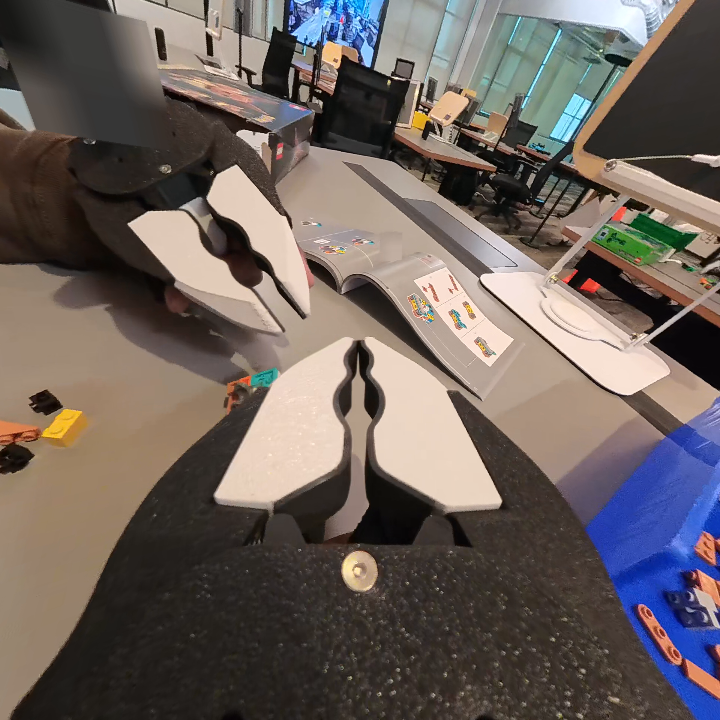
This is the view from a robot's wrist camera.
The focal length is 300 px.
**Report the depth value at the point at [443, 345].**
28.1 centimeters

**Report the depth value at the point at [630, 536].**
12.0 centimeters

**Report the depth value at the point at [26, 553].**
12.3 centimeters

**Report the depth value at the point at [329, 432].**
8.0 centimeters

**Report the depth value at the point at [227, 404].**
17.6 centimeters

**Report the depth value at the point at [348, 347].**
11.9 centimeters

